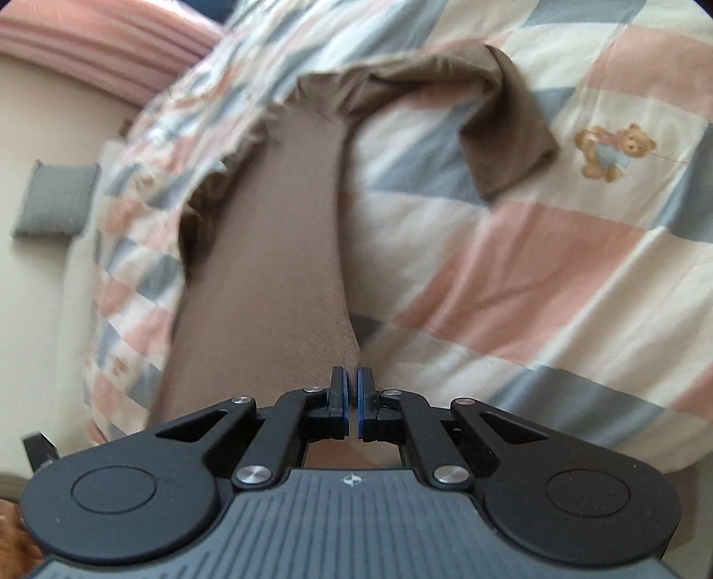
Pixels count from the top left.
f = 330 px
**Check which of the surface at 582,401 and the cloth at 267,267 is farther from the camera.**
The cloth at 267,267.

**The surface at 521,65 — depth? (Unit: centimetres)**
Roughly 14.5 centimetres.

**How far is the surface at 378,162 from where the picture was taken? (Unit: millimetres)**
Roughly 199 millimetres.

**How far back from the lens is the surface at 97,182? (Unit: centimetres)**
Roughly 60.0 centimetres.

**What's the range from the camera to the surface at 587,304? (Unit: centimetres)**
Roughly 12.9 centimetres.

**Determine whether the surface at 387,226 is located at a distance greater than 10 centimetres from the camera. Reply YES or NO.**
YES.

